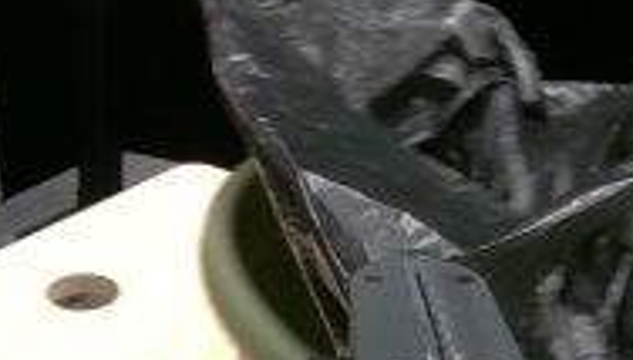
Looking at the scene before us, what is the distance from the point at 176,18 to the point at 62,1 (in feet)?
0.786

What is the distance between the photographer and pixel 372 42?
20.6 cm

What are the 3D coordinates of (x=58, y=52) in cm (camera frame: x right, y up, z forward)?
(-56.3, 27.5, 167.0)

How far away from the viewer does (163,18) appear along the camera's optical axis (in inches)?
67.04

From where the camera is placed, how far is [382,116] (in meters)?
0.195

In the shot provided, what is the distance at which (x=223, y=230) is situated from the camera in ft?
0.689

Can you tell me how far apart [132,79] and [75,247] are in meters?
1.301

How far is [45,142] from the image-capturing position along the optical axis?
1715mm

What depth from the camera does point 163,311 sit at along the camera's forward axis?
1.662 ft

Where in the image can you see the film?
(425, 85)

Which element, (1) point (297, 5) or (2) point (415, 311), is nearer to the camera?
(2) point (415, 311)

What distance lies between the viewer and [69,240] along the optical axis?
22.81 inches

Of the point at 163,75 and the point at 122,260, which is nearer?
the point at 122,260

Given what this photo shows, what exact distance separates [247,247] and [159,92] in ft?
5.318

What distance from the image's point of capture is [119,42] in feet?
5.645

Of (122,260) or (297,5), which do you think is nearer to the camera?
(297,5)

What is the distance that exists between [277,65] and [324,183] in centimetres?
4.2

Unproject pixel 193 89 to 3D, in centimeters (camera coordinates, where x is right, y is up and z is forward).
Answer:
(-28.2, 20.5, 174.0)
